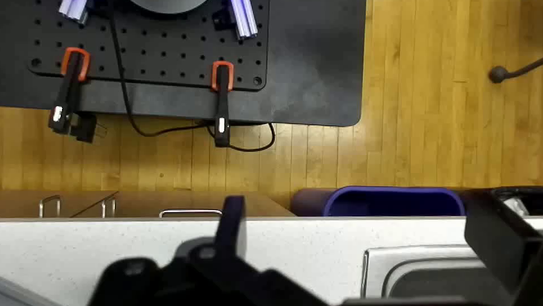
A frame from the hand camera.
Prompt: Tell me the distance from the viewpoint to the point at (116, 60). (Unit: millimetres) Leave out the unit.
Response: 542

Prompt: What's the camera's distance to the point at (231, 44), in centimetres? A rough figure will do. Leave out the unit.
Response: 57

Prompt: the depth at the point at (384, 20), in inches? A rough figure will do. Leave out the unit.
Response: 61

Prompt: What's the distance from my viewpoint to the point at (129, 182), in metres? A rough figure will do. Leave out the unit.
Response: 1.37

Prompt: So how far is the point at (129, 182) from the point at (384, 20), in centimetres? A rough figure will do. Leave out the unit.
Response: 109

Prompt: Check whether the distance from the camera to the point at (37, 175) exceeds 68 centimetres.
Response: Yes.

